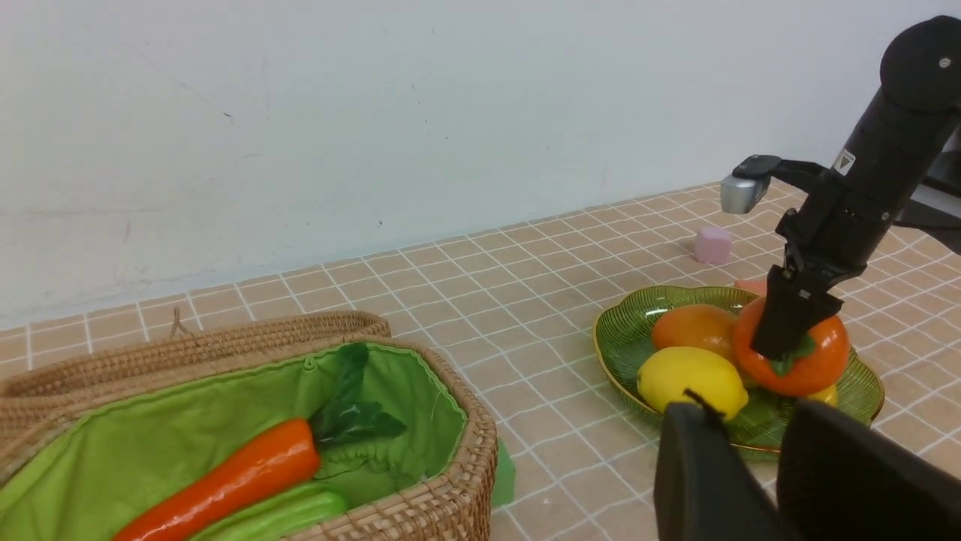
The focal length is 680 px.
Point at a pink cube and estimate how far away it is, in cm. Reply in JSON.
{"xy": [711, 244], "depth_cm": 86.9}
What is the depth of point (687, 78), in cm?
100.6
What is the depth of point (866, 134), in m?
0.463
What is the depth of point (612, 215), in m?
1.002
